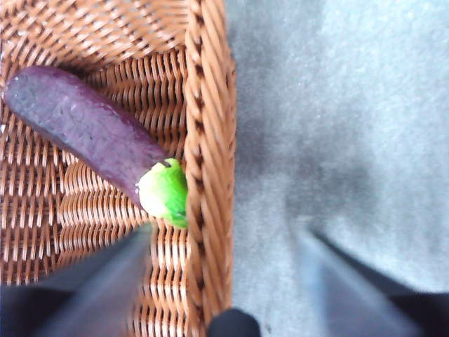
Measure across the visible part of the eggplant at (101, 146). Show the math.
Actual size ~ 3.3 cm
Edges: (88, 165), (127, 112)
Size in pixels = sqrt((127 - 88)**2 + (165 - 112)**2) = 66 px
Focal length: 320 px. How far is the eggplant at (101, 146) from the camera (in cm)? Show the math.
Depth = focal length * actual size / size in pixels = 320 * 3.3 / 66 = 16.0 cm
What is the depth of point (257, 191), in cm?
17.0
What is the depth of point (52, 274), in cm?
8.6
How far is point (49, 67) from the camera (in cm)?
19.6
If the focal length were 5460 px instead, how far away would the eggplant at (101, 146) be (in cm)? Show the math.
Depth = focal length * actual size / size in pixels = 5460 * 3.3 / 66 = 273.0 cm
